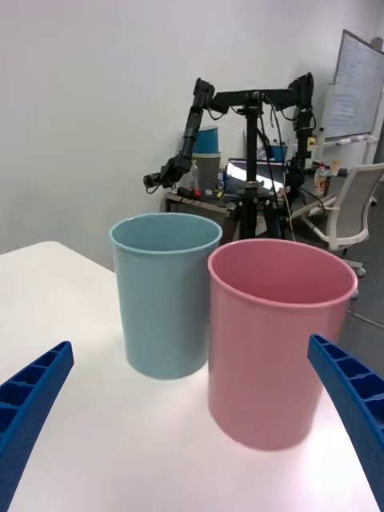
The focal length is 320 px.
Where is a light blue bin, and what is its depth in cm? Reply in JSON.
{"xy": [163, 278], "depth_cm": 41.1}
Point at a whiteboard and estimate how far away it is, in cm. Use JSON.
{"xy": [354, 98], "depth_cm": 330.2}
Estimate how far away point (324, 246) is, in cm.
222.5
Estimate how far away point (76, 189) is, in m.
1.576
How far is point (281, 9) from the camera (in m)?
2.408
